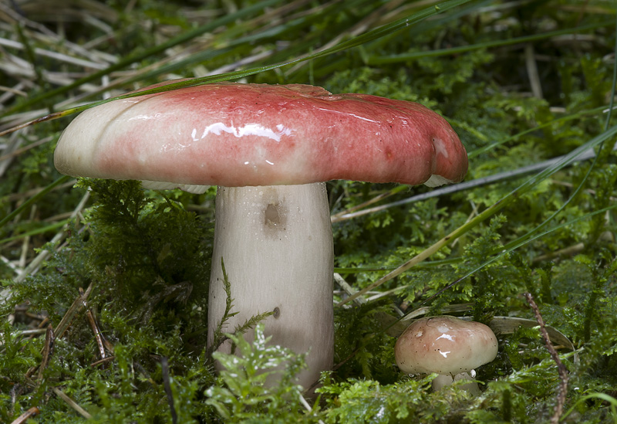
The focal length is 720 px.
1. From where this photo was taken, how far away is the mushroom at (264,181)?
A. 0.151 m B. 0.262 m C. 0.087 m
A. 0.151 m
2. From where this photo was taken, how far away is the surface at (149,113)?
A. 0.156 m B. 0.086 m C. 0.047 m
A. 0.156 m
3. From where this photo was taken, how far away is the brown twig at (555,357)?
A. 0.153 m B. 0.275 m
A. 0.153 m
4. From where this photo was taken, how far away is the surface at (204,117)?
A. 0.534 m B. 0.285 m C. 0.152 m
C. 0.152 m
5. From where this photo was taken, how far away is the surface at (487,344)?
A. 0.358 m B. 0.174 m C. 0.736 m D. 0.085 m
B. 0.174 m
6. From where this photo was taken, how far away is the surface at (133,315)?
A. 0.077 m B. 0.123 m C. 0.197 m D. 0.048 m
C. 0.197 m
